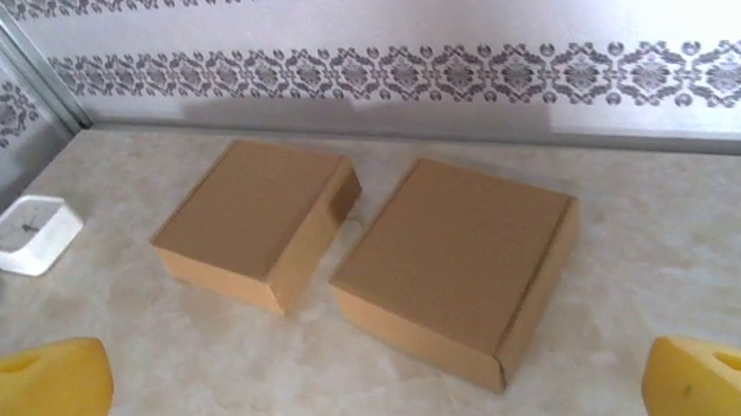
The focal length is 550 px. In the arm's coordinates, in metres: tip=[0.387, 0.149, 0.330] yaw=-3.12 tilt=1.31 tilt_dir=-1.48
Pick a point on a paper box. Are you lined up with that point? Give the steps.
Paper box: pixel (450, 278)
Spot straight below the gripper: below the image
Error right in the image ≈ -0.010 m
Error up in the image ≈ 0.205 m
Image right, in the arm's axes = (cos(yaw), sin(yaw)) = (cos(-3.12), sin(-3.12)) = (-1.000, -0.022)
Image up, in the arm's axes = (-sin(yaw), cos(yaw)) = (0.022, -1.000)
Move = error right × image right + error up × image up = -0.010 × (-1.000, -0.022) + 0.205 × (0.022, -1.000) = (0.015, -0.205) m
Goal = tip + move = (0.387, 0.149) + (0.015, -0.205) = (0.402, -0.056) m
Distance to move = √(0.015² + (-0.205)²) = 0.206 m
Lined up (within 0.02 m)? 0.206 ≥ 0.02, so no
